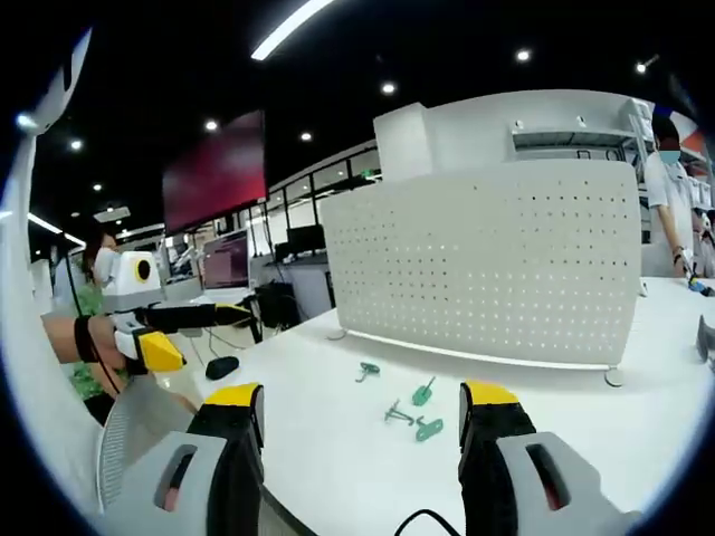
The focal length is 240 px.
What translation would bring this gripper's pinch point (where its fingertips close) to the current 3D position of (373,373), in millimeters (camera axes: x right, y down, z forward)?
(14, 141, 321)

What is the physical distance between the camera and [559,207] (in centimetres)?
26.6

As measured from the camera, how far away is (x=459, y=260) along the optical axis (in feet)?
1.338

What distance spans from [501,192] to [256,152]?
2.278 ft

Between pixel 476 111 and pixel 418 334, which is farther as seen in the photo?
pixel 476 111

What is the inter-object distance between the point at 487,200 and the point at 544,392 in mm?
344

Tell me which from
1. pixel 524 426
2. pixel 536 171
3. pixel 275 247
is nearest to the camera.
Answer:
pixel 524 426

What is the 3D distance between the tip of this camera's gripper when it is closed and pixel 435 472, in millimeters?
210

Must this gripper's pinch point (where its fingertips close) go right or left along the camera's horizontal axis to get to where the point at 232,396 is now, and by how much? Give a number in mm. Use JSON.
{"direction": "left", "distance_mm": 69}

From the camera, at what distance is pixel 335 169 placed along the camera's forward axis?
13.854 feet

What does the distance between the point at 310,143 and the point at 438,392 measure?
4510mm

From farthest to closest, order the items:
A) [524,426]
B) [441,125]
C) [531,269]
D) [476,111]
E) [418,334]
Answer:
[441,125] > [476,111] > [418,334] > [531,269] > [524,426]

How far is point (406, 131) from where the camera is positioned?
2.455m

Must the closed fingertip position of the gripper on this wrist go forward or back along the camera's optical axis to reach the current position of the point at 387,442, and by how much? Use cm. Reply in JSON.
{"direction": "forward", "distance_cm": 14.0}

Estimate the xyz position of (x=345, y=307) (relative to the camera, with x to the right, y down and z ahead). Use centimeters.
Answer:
(-4.2, 8.5, 63.9)

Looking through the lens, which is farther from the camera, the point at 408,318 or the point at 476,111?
the point at 476,111

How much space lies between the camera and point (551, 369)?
1.029 feet

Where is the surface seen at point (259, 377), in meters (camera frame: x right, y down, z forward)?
(-0.226, 0.228, 0.460)

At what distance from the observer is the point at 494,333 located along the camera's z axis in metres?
0.391

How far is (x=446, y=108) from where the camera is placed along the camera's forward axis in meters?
2.290

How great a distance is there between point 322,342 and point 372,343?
0.464ft

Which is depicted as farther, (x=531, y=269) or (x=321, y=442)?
(x=531, y=269)

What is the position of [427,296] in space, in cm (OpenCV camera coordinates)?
(13.6, 4.1, 47.1)

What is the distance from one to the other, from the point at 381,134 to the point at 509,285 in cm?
295.8

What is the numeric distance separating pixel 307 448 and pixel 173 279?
4.681m

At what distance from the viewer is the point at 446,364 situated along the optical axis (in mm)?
434

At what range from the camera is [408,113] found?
2368 mm
